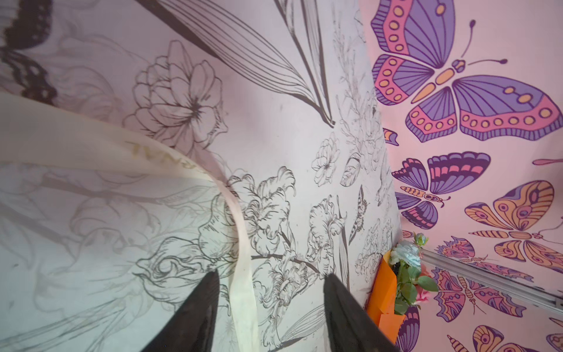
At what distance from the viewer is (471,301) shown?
65.7cm

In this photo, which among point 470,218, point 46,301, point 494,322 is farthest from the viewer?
point 494,322

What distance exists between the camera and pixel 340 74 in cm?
23.9

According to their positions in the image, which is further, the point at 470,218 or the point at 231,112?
the point at 470,218

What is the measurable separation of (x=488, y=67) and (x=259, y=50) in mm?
321

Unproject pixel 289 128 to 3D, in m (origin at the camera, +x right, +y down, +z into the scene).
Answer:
(0.018, -0.038, 0.187)

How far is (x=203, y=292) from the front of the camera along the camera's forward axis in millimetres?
79

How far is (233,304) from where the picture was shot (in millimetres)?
167

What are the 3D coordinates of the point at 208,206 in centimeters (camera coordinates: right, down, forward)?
(-4.3, 2.3, 13.8)

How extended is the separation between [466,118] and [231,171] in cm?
40.4

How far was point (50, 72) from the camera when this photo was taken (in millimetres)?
80

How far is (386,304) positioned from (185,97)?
55.9 cm

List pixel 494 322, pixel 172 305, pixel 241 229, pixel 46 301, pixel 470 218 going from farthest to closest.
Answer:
pixel 494 322, pixel 470 218, pixel 241 229, pixel 172 305, pixel 46 301

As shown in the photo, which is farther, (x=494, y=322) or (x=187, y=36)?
(x=494, y=322)

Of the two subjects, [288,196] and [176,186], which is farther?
[288,196]

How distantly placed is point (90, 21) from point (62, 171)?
0.204ft

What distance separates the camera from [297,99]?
0.189 m

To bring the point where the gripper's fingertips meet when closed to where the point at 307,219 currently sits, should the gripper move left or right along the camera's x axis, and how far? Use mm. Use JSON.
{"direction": "right", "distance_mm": 44}

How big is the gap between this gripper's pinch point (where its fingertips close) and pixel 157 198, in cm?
7.7

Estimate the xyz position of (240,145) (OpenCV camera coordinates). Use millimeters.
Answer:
(-23, -19, 150)

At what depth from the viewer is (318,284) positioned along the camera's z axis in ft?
0.895

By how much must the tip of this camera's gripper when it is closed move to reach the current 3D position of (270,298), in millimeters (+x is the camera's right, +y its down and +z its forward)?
(1, 70, 108)

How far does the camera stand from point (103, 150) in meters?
0.095

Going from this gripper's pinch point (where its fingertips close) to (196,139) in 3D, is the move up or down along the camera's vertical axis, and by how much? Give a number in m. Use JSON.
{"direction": "up", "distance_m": 0.070}

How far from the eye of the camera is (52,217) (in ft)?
0.281

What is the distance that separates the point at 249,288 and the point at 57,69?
0.182 meters

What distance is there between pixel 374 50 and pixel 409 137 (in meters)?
0.191
